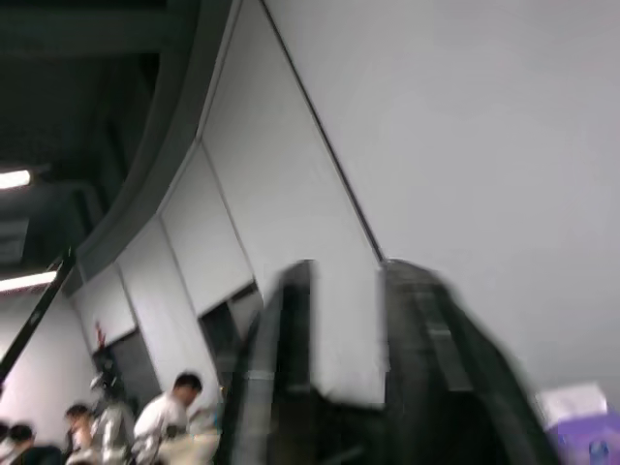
- the spot at pixel [439, 296] depth from viewpoint: 0.076m
- line length the spot at pixel [439, 296] to the spot at pixel [455, 309]: 0.004m
- depth to the spot at pixel [455, 309]: 0.074m
